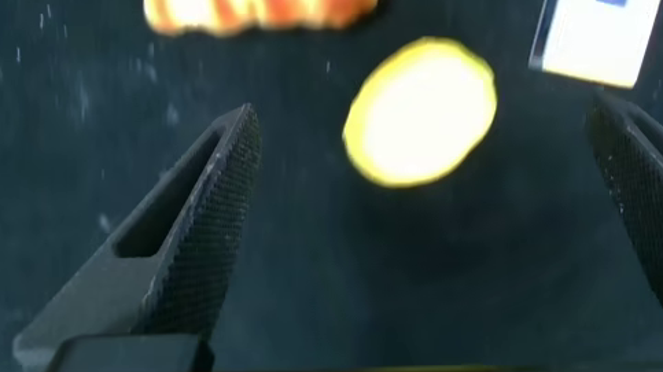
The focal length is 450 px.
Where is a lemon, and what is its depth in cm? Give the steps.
Position in the image: (424, 103)
Edges: (372, 72), (466, 155)
Size in the image = sqrt((466 - 372)**2 + (155 - 72)**2) = 125 px
True size ~ 6.1 cm
Depth = focal length * true size / size in the image = 450 * 6.1 / 125 = 22.0 cm
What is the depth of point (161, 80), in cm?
22.8
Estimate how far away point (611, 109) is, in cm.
10.8
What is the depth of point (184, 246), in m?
0.078
